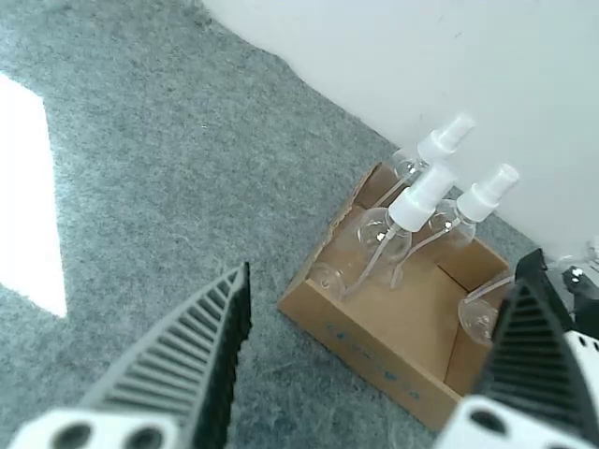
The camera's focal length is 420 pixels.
**Question:** In this photo, does the spot at x=512, y=103 lie less than 90 centimetres from the point the shot was taken from? Reply YES or NO.
**Answer:** YES

**Question:** The spot at x=350, y=82 or the spot at x=442, y=416, which one's closer?
**Answer:** the spot at x=442, y=416

**Question:** I want to know how far the spot at x=350, y=82 is from the spot at x=297, y=178. In cm, please. No need to be exact. Spell it out.
**Answer:** fifteen centimetres

**Question:** Is it the case that the spot at x=297, y=178 lies farther from the camera than the spot at x=14, y=102? Reply YES or NO.
**Answer:** YES

**Question:** Please report the distance between the lens and the spot at x=328, y=275. In cm, please. No need to be exact. Spell it out.
**Answer:** thirty-six centimetres

**Question:** Find out if the spot at x=411, y=331 is farther than 16 centimetres from the camera
Reply YES or NO.
**Answer:** YES

